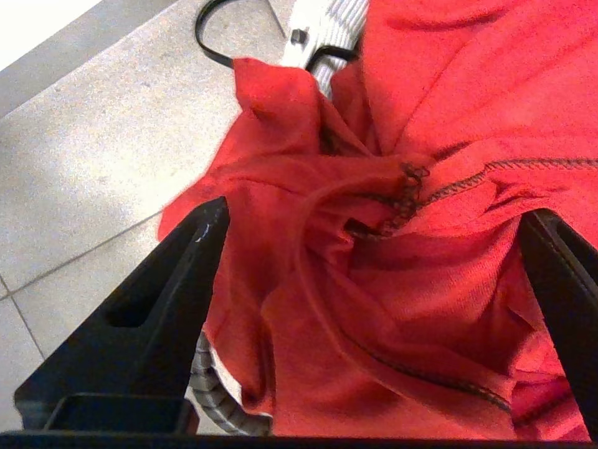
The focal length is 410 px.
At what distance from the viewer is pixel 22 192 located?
28.11 inches

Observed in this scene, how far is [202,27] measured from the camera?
0.637 metres

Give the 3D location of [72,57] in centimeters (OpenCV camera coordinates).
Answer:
(-35.7, -26.5, 67.1)

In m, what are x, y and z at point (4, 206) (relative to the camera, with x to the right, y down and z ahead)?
(-0.494, -0.030, 0.722)

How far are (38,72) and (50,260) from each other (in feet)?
0.992

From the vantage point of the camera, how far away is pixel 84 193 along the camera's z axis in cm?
69.0

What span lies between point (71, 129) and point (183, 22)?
9.93 inches

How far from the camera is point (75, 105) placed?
0.688 m

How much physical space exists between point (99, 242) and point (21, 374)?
275 millimetres

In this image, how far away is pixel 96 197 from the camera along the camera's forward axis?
686mm

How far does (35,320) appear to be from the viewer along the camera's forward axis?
71.6 cm

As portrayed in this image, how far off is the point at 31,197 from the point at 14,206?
3.6cm

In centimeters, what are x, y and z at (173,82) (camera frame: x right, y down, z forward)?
(-19.5, -22.2, 65.1)

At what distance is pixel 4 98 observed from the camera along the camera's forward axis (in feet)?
2.296

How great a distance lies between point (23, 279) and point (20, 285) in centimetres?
1.1

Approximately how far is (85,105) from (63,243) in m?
0.229

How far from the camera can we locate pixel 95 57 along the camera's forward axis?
0.680 m

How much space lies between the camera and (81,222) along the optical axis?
0.692 meters
